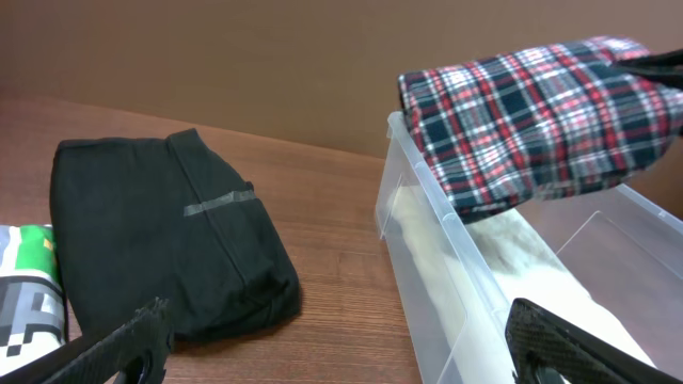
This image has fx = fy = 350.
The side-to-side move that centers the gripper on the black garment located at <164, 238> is 0.147 m left.
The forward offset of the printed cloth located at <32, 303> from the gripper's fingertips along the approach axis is 0.100 m.
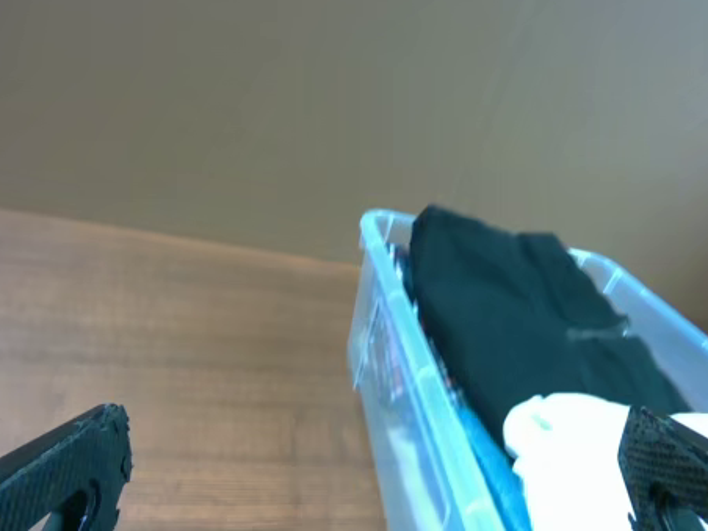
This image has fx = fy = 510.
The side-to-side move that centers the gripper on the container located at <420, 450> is 0.023 m right.
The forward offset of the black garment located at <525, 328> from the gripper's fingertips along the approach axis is 0.239 m.
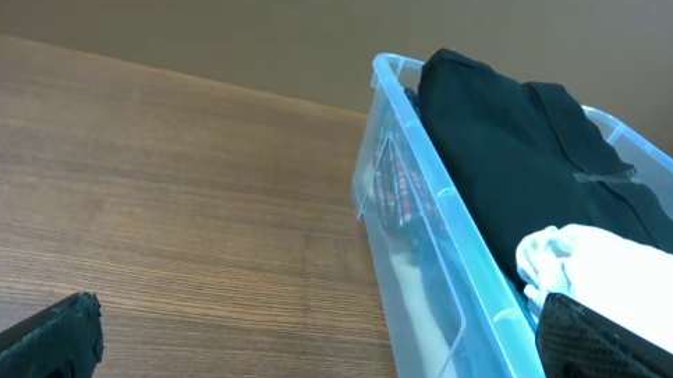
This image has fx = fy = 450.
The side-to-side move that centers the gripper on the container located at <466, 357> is 0.067 m right.
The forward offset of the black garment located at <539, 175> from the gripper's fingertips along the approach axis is 0.222 m.
